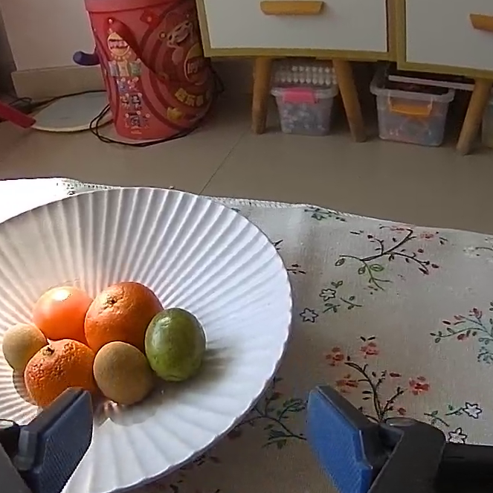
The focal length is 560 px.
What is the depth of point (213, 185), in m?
1.071
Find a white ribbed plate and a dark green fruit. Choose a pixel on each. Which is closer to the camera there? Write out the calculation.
White ribbed plate: at (205, 262), depth ≈ 29.8 cm
Dark green fruit: at (176, 342), depth ≈ 23.6 cm
Comparison: 23.6 < 29.8
Closer to the camera: dark green fruit
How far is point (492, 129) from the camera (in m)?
0.983
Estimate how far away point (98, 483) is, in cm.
19.0
